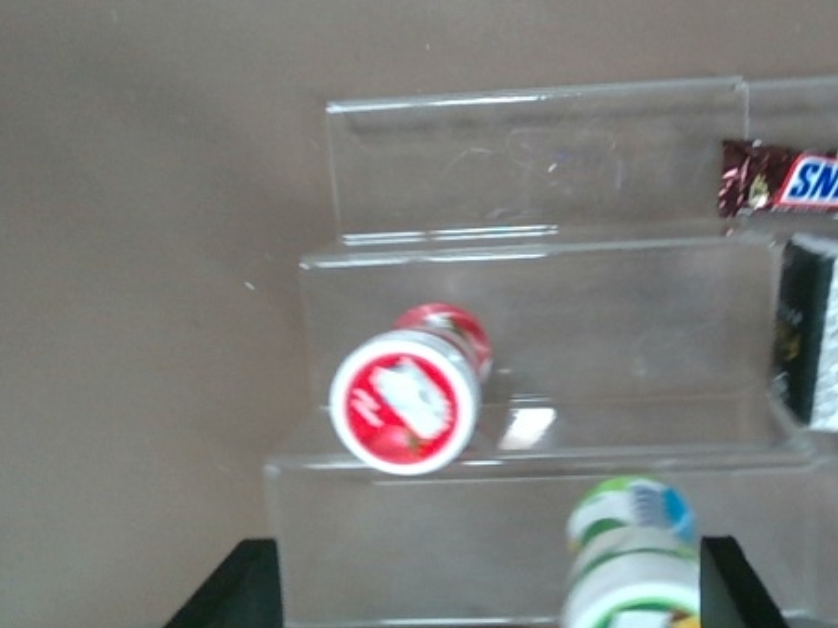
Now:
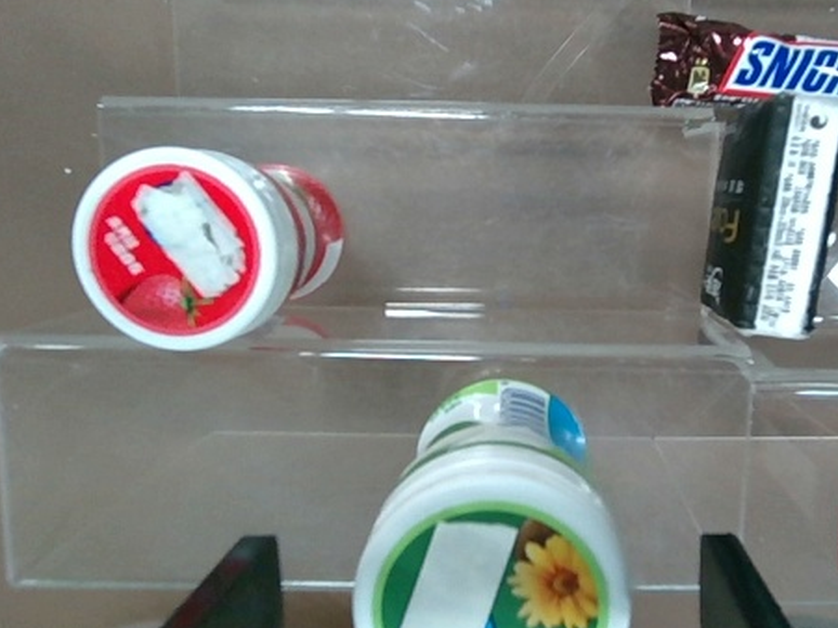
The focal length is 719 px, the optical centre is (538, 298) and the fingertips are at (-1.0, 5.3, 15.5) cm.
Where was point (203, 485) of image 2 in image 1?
[418, 555]
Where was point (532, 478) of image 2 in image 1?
[672, 580]
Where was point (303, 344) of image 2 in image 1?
[484, 455]
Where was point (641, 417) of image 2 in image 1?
[730, 494]
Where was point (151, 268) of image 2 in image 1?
[387, 422]
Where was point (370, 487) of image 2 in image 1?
[534, 554]
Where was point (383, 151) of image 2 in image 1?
[516, 285]
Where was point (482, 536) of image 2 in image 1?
[644, 619]
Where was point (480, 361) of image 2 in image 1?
[610, 463]
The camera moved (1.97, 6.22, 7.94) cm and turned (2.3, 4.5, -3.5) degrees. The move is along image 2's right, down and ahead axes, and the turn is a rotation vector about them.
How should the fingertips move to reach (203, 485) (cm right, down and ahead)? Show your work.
In image 1: (418, 555)
Lens distortion: small
With the camera's turn undone = (418, 555) rotated by (-2.3, -4.5, 3.5) degrees = (340, 583)
Parallax in x = 340 - 203 = 137 px
Pixels from centre = 340 - 538 = -198 px
Depth = (focal length × move right - pixels from centre × move ahead) / parallax = (719 × 1.97 - (-198) × 7.94) / 137 = (1416.43 - (-1572.12)) / 137 = 2988.55 / 137 = 21.8 cm
Right of the camera = (x - centre x) × depth / focal length = (203 - 538) × 21.8 / 719 = -10.2 cm
Down from the camera = (y - centre y) × depth / focal length = (485 - 298) × 21.8 / 719 = 5.7 cm
From the fingertips = (right, down, depth) - fingertips = (-10.2, 5.7, 21.8) - (-1.0, 5.3, 15.5) = (-9.2, 0.4, 6.3) cm
Would the fingertips close on that exact spot? no
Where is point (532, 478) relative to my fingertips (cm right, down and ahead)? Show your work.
In image 1: (672, 580)
Lens distortion: small
With the camera's turn undone = (672, 580) rotated by (-2.3, -4.5, 3.5) degrees = (598, 617)
Parallax in y = 617 - 478 = 139 px
Pixels from centre = 617 - 298 = 319 px
Depth = (focal length × move down - pixels from centre × move ahead) / parallax = (719 × 6.22 - 319 × 7.94) / 139 = (4472.18 - 2532.86) / 139 = 1939.32 / 139 = 14.0 cm
Right of the camera = (x - centre x) × depth / focal length = (532 - 538) × 14.0 / 719 = -0.1 cm
Down from the camera = (y - centre y) × depth / focal length = (478 - 298) × 14.0 / 719 = 3.5 cm
From the fingertips = (right, down, depth) - fingertips = (-0.1, 3.5, 14.0) - (-1.0, 5.3, 15.5) = (0.9, -1.8, -1.5) cm
Would the fingertips close on that exact spot? no
